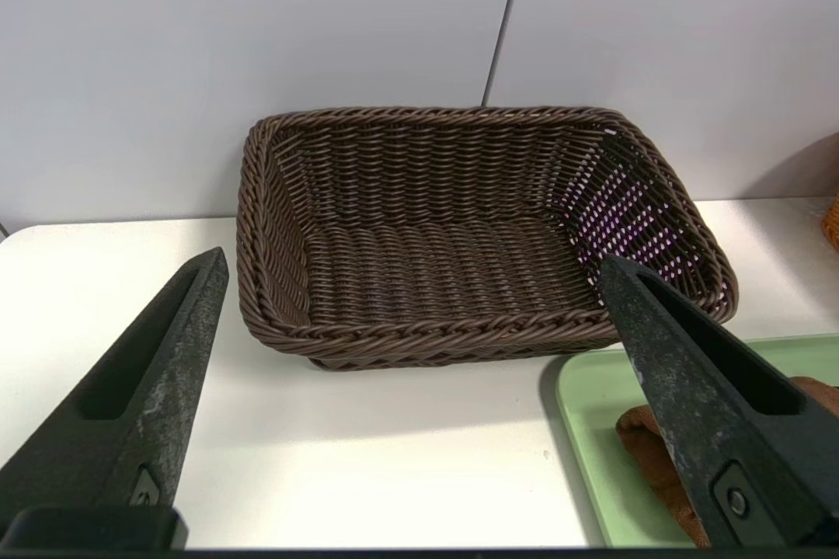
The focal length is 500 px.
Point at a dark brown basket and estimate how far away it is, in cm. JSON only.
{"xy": [433, 218], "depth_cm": 43.4}
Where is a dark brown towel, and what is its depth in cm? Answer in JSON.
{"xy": [638, 429], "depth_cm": 31.2}
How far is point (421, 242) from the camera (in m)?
0.420
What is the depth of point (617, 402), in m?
0.349
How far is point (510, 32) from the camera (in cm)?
33.8
